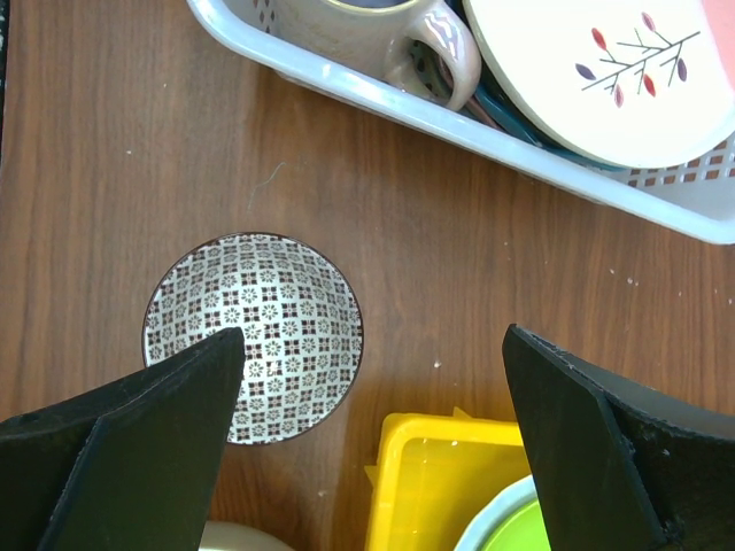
From the lens, the point at (501,240) is about 34.2 cm away.
As far as I can tell, the point at (570,496) is 9.9 cm from the camera.
Comparing how far the point at (348,233) and the point at (683,512) are from the camera, the farther is the point at (348,233).
Comparing how far the point at (631,134) and the point at (134,292) are from the camera, the farther is the point at (134,292).
The point at (570,496) lies at a distance from the point at (683,512) of about 3.8 cm.
